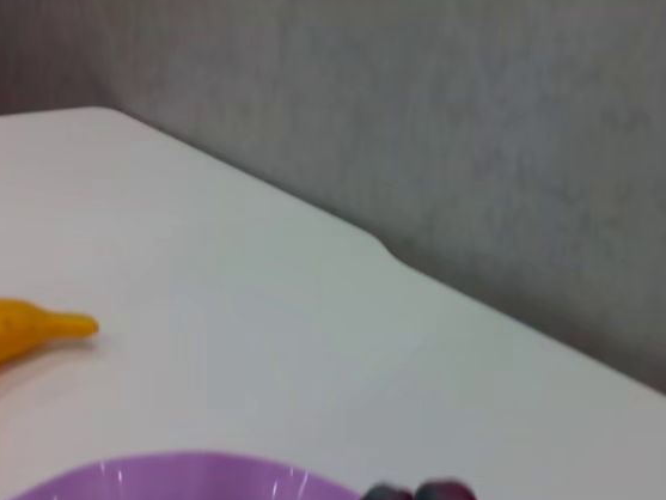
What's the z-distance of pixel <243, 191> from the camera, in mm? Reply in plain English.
Pixel <243, 191> is at a depth of 714 millimeters.
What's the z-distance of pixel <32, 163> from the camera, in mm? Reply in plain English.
Pixel <32, 163> is at a depth of 673 millimeters.
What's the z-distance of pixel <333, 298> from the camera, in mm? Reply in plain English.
Pixel <333, 298> is at a depth of 554 millimeters.
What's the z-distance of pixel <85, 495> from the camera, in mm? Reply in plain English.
Pixel <85, 495> is at a depth of 265 millimeters.
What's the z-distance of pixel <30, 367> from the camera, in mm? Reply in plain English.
Pixel <30, 367> is at a depth of 408 millimeters.
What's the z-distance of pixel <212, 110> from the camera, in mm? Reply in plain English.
Pixel <212, 110> is at a depth of 777 millimeters.
